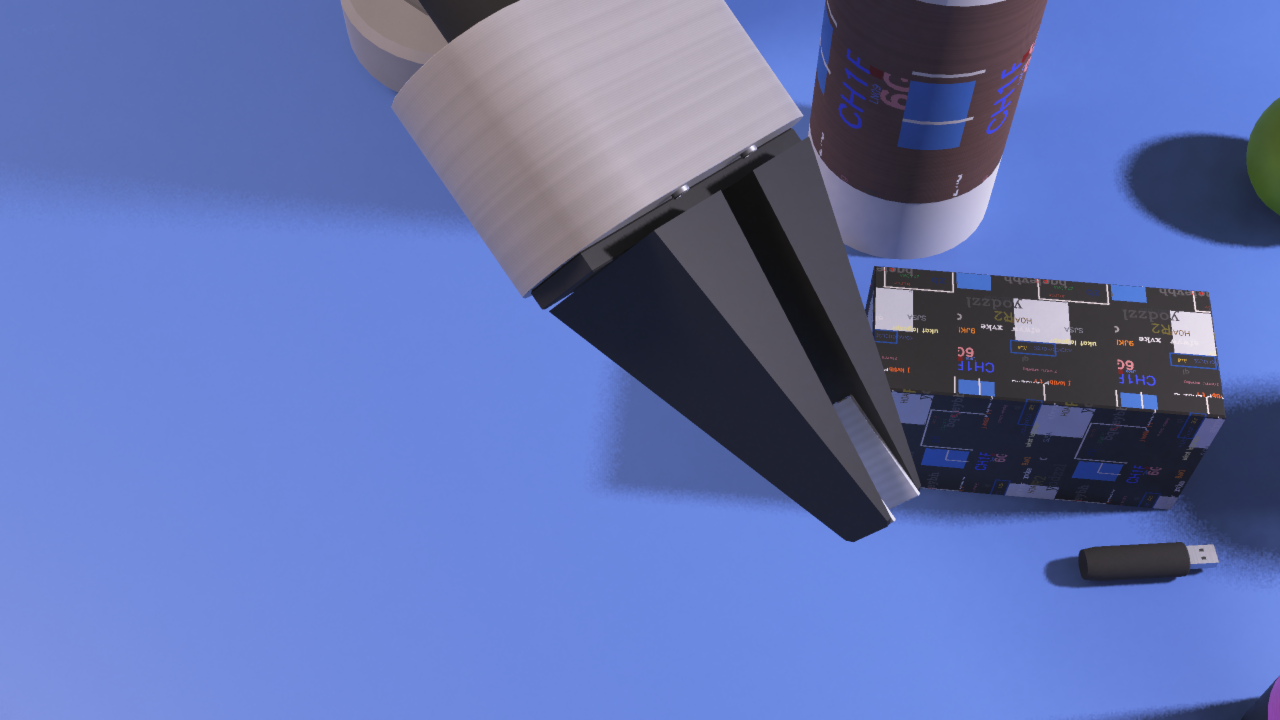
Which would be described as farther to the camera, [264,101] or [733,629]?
[264,101]

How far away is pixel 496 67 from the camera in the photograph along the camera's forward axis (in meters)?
0.371

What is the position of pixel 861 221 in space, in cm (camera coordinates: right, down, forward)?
(10.0, -6.2, 68.3)

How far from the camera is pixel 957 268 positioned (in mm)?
694

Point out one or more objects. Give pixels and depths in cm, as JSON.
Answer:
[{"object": "plug", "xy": [1144, 561], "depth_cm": 59.8}]

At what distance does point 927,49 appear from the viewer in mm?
588

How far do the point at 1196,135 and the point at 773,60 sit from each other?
0.210m

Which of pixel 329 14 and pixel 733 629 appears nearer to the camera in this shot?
pixel 733 629

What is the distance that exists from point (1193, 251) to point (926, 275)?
6.82 inches

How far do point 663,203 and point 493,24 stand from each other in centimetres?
6.5

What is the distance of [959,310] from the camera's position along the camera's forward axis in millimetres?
591

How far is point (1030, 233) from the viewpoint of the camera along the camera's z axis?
0.705m

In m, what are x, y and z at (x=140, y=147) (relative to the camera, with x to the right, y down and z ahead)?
(-0.243, -0.103, 0.737)

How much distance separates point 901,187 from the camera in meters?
0.656

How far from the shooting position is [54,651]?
0.591m

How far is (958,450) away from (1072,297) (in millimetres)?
75

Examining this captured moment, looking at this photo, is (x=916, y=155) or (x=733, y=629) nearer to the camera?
(x=733, y=629)

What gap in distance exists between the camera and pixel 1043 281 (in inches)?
23.55
